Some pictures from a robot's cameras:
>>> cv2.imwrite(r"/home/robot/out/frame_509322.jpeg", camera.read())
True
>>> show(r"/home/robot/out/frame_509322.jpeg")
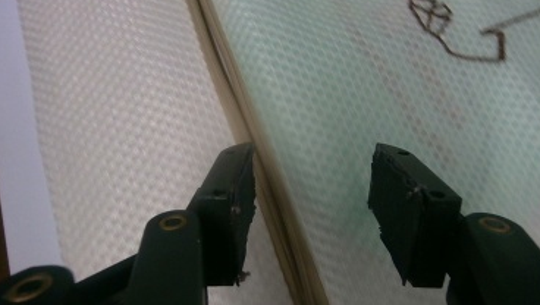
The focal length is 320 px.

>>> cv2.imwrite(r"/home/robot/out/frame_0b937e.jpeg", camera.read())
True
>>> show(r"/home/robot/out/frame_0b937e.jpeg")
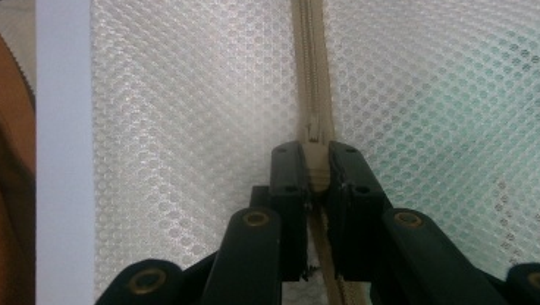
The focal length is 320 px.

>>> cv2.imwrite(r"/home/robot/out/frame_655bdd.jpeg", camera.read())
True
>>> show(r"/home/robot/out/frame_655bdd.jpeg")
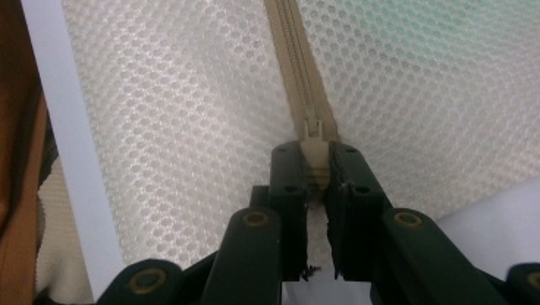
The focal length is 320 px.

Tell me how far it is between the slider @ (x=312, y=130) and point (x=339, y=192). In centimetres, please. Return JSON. {"estimate_cm": 2.8}
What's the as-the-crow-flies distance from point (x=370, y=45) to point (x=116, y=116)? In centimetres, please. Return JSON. {"estimate_cm": 10.7}
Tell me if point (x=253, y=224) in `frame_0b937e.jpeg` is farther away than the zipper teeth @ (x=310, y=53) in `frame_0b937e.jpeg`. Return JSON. {"estimate": false}
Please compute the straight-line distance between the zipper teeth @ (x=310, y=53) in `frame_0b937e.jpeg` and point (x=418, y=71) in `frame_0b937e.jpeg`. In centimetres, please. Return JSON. {"estimate_cm": 4.7}
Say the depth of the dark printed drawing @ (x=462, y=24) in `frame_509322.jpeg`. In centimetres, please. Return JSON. {"estimate_cm": 16.3}
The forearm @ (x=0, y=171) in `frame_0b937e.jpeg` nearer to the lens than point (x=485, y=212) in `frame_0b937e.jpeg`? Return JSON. {"estimate": false}
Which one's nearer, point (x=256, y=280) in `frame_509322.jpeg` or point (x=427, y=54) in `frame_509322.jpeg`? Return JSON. {"estimate": "point (x=256, y=280) in `frame_509322.jpeg`"}
